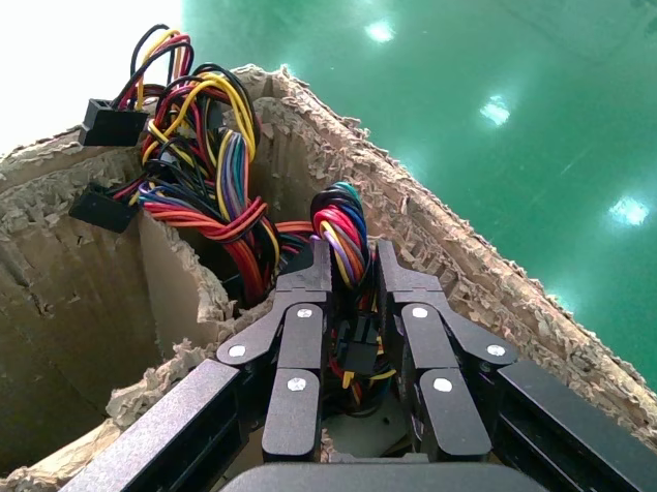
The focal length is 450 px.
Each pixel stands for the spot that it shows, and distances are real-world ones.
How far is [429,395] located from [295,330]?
0.035 meters

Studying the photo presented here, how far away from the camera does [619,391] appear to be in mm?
148

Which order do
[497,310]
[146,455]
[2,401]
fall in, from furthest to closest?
[2,401], [497,310], [146,455]

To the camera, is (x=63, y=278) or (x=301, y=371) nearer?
(x=301, y=371)

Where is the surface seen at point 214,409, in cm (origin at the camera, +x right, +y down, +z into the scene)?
(-2.2, 3.1, 8.5)

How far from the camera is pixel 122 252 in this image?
22.6 centimetres

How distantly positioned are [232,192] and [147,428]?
121 mm

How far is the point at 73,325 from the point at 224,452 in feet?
0.619

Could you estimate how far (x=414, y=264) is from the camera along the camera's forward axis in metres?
0.193

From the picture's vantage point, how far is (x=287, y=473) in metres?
0.062

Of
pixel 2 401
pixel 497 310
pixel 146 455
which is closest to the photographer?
pixel 146 455

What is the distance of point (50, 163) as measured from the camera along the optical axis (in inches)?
6.94

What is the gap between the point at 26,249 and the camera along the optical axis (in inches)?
7.44

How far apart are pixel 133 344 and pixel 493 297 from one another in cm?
22.5

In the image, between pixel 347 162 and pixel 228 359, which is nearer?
pixel 228 359

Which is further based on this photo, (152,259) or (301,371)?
(152,259)

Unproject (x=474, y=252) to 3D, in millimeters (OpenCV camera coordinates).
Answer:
(55, 3, 171)

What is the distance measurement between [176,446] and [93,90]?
58.5 centimetres

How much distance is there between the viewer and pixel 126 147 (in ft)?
0.634

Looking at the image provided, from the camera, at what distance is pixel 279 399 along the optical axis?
3.30 inches

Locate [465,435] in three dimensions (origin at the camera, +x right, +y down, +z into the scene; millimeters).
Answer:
(23, 32, 75)

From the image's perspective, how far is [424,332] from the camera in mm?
103

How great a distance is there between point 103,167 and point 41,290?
0.069 m
